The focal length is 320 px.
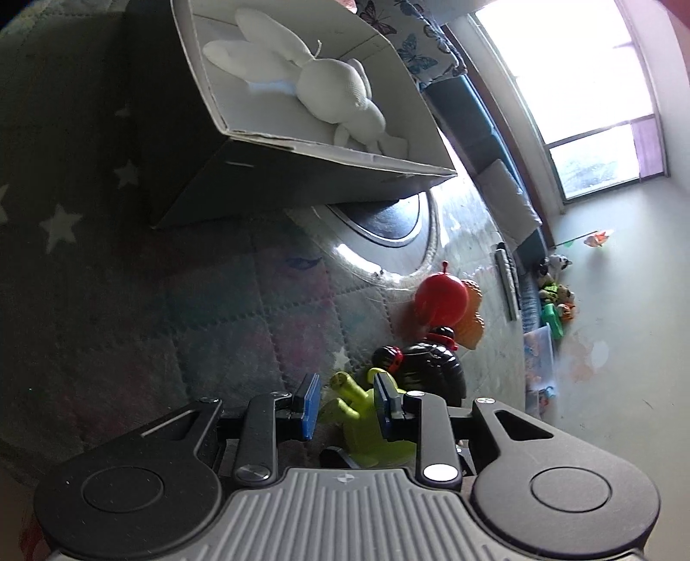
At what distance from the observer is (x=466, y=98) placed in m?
1.505

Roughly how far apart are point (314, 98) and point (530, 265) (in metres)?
2.546

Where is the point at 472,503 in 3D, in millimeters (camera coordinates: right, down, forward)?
(25, 39, 51)

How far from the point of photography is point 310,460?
16.2cm

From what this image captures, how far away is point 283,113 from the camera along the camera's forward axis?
20.1cm

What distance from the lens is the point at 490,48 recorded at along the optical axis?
1667 millimetres

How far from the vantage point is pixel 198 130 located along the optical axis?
85 mm

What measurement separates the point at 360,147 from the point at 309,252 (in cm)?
13.1

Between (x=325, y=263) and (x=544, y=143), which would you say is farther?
(x=544, y=143)

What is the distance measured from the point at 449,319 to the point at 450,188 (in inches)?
12.41

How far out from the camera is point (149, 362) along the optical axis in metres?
0.117

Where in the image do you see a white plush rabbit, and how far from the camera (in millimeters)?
(319, 82), 194 millimeters

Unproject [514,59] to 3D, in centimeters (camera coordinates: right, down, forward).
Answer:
(136.2, -199.3, 176.9)

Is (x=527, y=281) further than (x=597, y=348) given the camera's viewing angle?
Yes

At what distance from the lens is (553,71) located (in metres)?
1.711

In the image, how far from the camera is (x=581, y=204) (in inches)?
95.49

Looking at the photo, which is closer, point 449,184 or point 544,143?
point 449,184

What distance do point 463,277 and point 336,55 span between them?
32.7 cm
